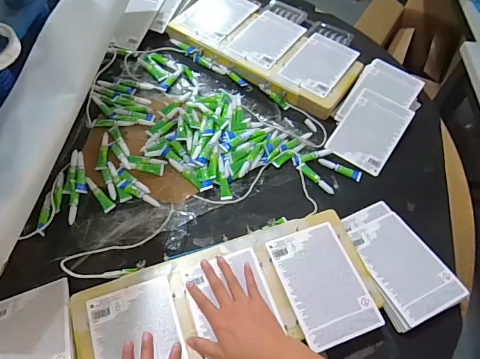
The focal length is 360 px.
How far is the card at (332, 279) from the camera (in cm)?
54.3
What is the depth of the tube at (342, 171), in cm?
69.6
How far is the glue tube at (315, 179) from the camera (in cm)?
67.7
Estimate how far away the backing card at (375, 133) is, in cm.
73.6
